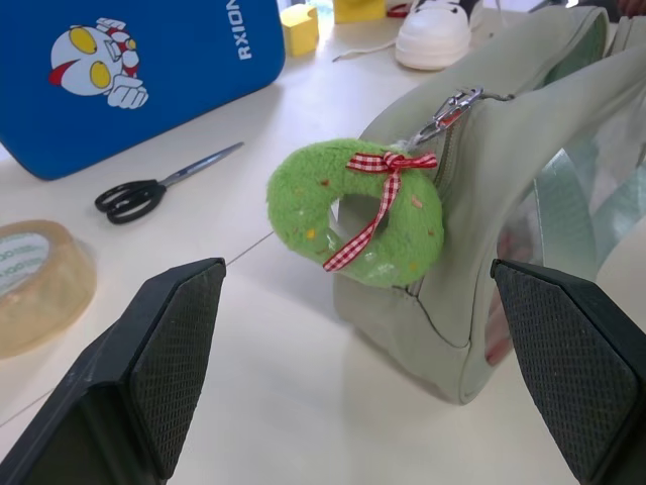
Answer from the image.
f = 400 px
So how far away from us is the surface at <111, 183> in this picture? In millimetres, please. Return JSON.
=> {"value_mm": 428}
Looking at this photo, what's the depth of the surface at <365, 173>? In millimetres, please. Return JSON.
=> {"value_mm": 155}
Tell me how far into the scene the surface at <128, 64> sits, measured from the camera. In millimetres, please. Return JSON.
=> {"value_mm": 431}
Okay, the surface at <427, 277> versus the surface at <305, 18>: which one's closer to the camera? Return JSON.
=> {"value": "surface at <427, 277>"}
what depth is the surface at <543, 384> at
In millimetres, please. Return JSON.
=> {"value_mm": 80}
